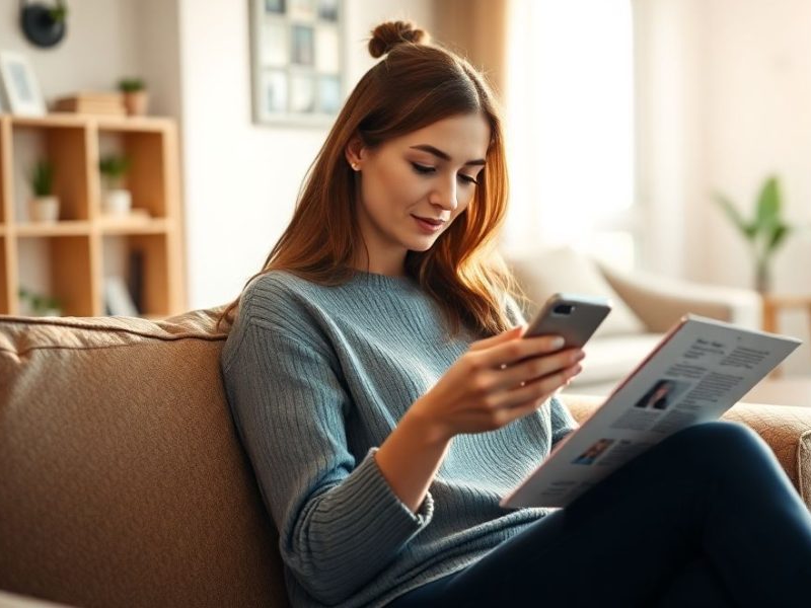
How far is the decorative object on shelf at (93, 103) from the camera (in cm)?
397.7
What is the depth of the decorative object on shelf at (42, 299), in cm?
393.2
